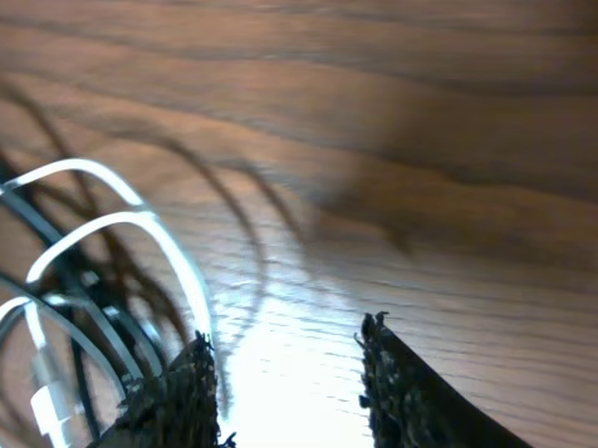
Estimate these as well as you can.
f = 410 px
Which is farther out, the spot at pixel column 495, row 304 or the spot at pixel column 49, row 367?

The spot at pixel column 49, row 367.

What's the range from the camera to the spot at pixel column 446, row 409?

About 63 millimetres.

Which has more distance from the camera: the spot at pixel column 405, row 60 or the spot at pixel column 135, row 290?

The spot at pixel column 135, row 290.

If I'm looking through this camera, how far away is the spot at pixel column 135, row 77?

About 142 millimetres.

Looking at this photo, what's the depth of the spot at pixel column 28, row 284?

About 158 millimetres.

